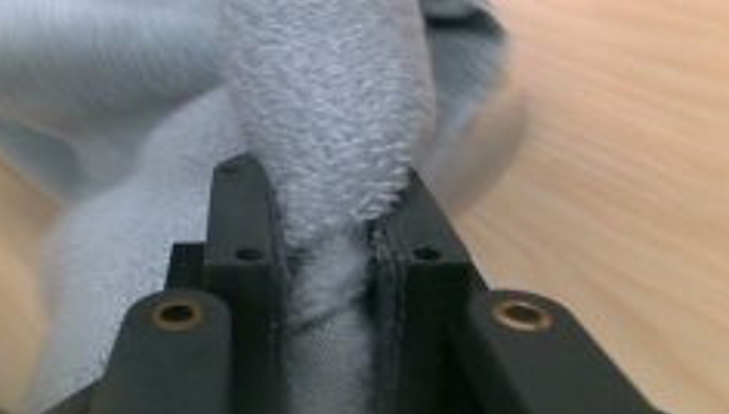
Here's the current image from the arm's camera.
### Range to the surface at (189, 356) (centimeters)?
It's about 6.2 centimeters away.

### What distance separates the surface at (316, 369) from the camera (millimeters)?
The camera is 86 millimeters from the surface at (316, 369).

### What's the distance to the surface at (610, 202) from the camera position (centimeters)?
The depth is 22.5 centimeters.

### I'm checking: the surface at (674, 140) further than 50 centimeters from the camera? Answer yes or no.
No

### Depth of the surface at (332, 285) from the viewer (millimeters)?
Looks like 88 millimeters.

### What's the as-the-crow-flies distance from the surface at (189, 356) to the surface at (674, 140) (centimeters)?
Roughly 21.2 centimeters in a straight line.

